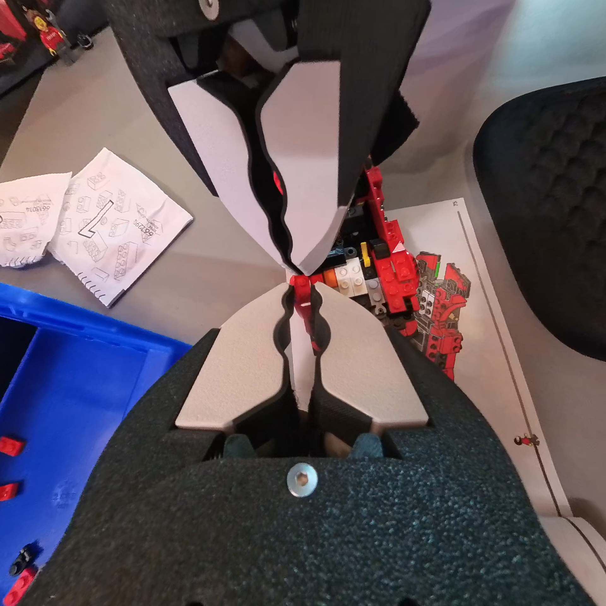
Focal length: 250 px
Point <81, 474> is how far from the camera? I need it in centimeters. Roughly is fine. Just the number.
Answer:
16
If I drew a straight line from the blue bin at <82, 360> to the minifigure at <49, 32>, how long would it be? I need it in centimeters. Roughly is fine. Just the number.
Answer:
36
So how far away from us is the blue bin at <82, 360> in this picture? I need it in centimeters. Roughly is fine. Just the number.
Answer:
18
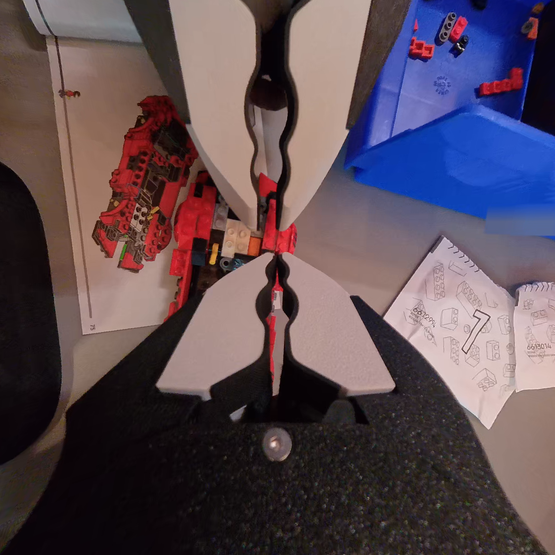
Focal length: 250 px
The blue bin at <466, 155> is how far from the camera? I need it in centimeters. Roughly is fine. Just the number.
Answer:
11
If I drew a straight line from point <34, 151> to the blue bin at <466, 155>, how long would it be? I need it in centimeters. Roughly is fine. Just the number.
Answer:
24
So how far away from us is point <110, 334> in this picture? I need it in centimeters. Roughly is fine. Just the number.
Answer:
16
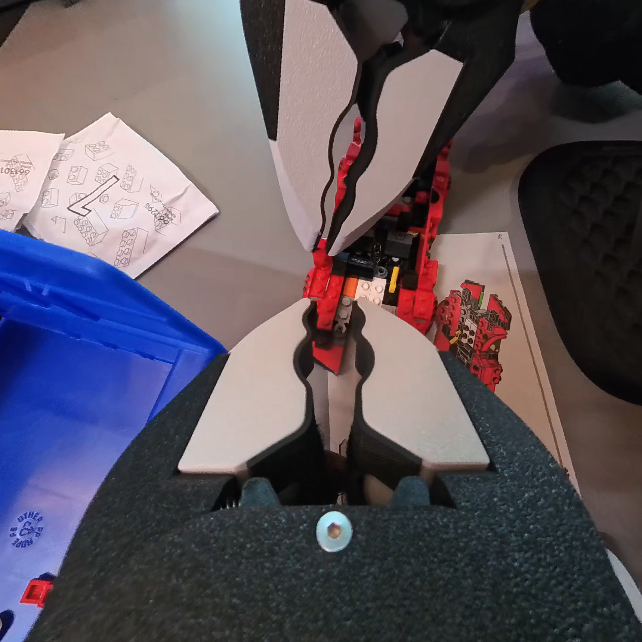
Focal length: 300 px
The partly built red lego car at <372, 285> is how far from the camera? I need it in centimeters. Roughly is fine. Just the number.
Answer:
17
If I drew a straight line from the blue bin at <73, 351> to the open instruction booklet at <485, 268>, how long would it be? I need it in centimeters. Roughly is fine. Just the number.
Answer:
26
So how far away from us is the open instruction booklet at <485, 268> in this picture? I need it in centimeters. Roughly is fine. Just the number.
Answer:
19
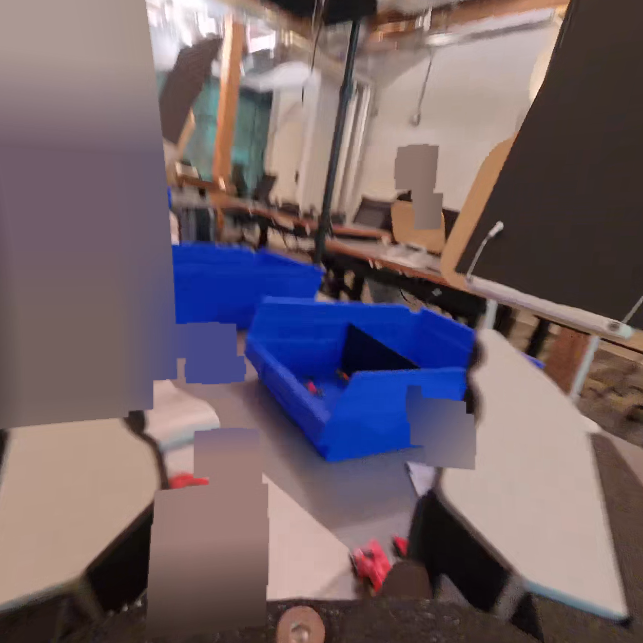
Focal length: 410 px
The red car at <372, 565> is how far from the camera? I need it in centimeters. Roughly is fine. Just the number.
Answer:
26
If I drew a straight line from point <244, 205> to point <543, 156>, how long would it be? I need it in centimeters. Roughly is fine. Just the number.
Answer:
345
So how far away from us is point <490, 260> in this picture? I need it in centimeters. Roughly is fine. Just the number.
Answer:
62
